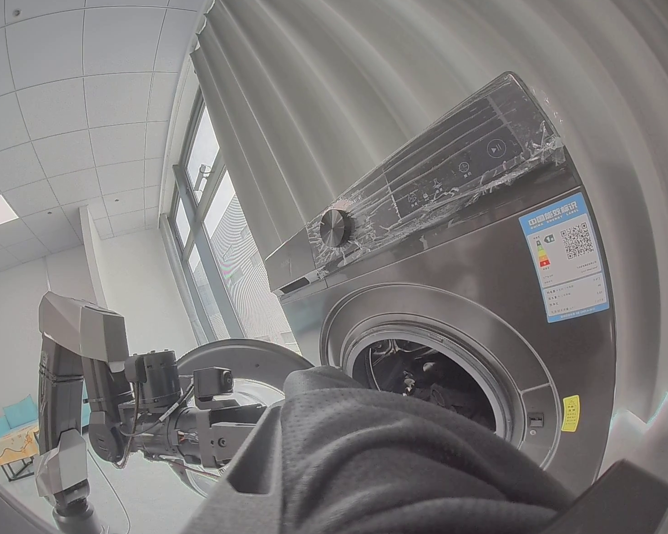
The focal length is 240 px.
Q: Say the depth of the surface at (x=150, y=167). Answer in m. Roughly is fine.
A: 2.3 meters.
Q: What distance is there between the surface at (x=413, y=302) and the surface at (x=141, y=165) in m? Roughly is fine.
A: 3.3 meters.
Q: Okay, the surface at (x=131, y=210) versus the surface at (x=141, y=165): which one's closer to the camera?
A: The surface at (x=141, y=165).
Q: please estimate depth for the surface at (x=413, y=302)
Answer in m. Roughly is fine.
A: 0.3 meters.
